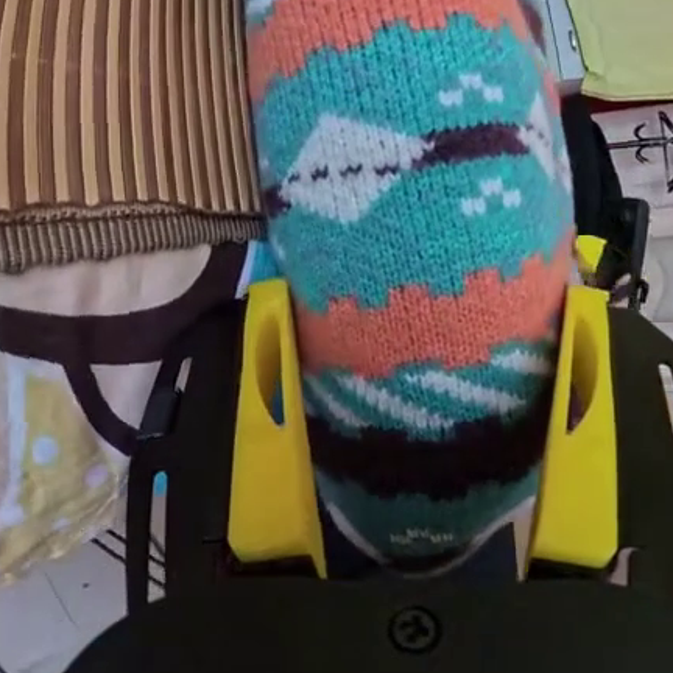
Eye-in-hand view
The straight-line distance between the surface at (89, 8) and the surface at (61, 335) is 10.6cm.
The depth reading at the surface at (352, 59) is 7.8cm.
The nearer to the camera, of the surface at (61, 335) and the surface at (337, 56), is the surface at (337, 56).
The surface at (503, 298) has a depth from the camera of 8.7cm.
